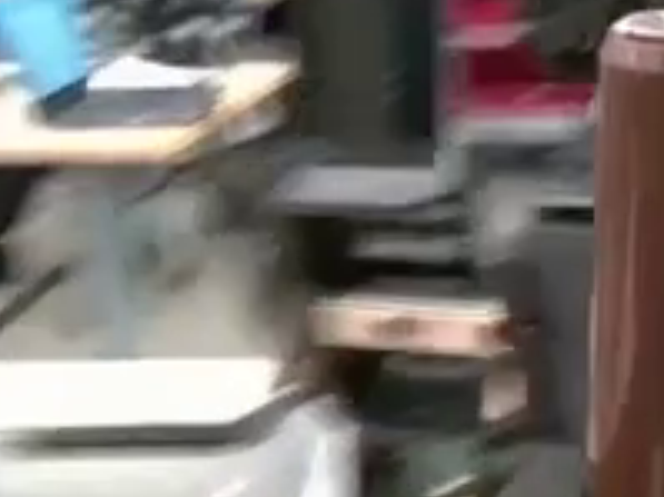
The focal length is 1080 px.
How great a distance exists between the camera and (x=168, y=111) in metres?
1.960

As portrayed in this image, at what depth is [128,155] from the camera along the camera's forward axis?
5.842ft

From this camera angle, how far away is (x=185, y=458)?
1.865 ft

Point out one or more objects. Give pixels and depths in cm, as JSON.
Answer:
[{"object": "brown Expo marker", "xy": [662, 345], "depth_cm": 7.8}]

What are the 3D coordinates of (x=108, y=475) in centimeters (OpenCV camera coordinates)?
(-10.4, 10.9, 54.0)

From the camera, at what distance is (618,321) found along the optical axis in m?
0.080

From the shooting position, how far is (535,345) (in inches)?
6.54

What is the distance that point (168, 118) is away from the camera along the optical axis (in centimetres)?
193.6

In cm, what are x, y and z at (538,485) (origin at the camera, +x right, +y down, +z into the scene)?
(1.8, 2.1, 9.3)

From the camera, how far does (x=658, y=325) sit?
3.05 inches

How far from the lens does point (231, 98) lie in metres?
2.094
